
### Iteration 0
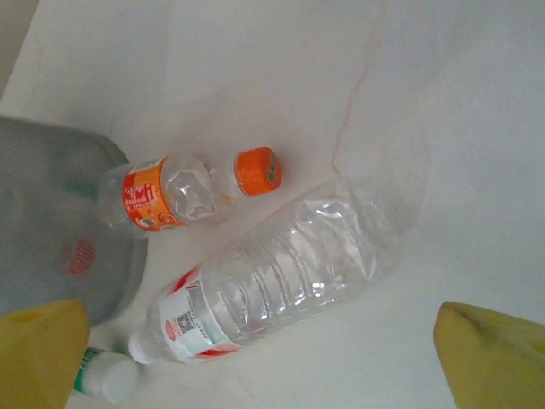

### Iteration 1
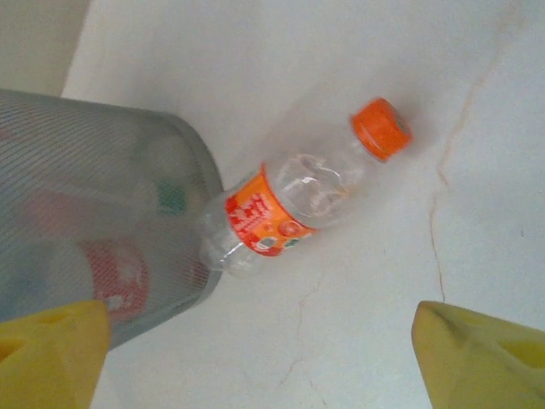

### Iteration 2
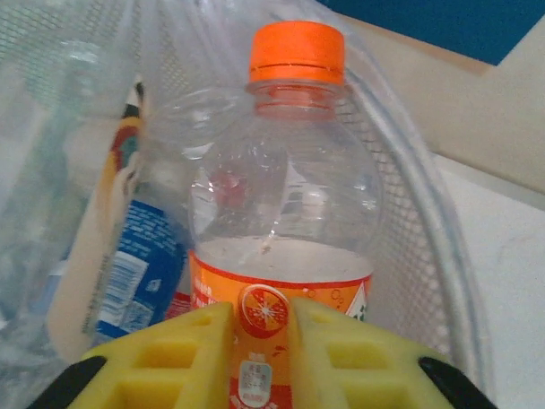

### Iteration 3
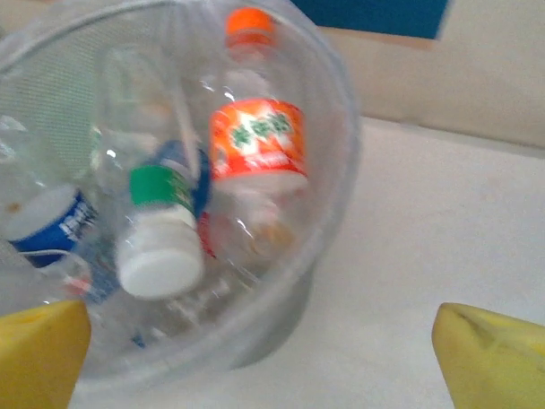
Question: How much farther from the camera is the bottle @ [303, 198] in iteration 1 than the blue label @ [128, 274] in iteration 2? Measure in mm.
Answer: 30

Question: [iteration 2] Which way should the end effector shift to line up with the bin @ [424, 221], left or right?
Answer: right

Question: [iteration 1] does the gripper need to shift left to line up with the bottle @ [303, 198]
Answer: no

